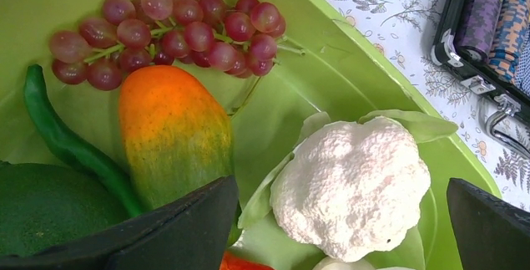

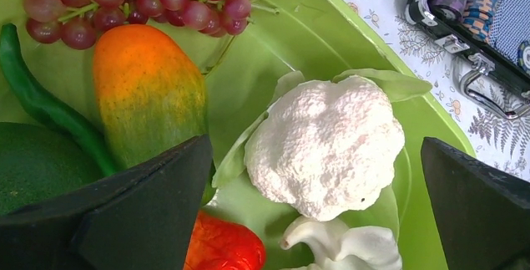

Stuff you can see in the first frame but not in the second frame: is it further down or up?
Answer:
Up
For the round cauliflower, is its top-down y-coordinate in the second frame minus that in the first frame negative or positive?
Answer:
Negative
